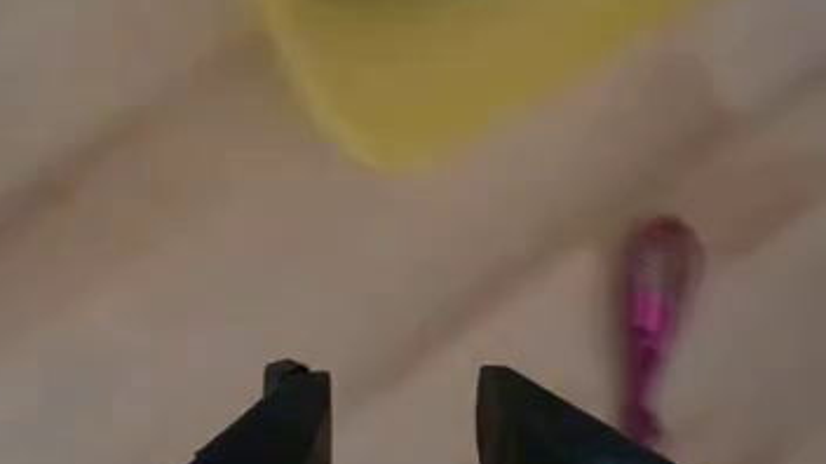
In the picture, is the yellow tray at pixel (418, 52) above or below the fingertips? Above.
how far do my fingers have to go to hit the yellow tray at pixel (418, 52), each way Right by 0.018 metres; up by 0.036 metres; forward by 0.201 metres.
